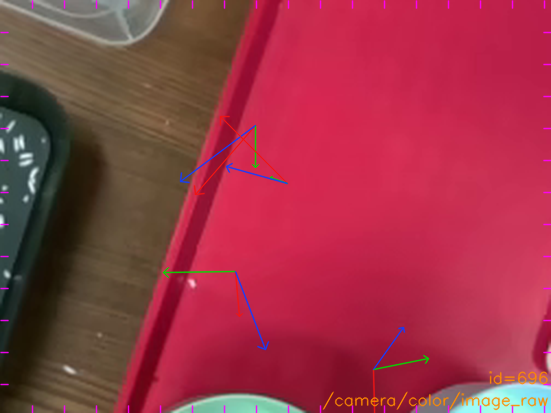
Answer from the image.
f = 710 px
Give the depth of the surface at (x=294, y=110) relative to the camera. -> Somewhere near 362 millimetres.
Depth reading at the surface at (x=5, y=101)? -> It's 322 millimetres away.
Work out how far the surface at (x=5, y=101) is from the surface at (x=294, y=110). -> My estimate is 141 millimetres.
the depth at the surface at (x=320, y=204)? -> I'd say 365 millimetres.
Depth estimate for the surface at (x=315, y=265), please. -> That's 365 millimetres.
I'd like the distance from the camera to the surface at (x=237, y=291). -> Estimated at 354 millimetres.
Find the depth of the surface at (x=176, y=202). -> 347 millimetres.
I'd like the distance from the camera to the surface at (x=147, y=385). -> The surface at (x=147, y=385) sits about 338 millimetres away.
